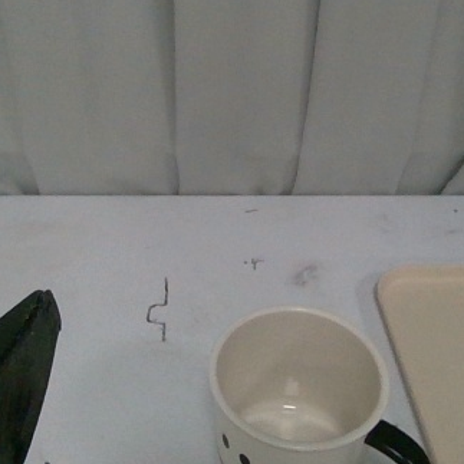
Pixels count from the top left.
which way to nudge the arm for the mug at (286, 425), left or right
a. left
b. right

b

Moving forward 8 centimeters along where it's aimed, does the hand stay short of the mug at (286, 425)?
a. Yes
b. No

a

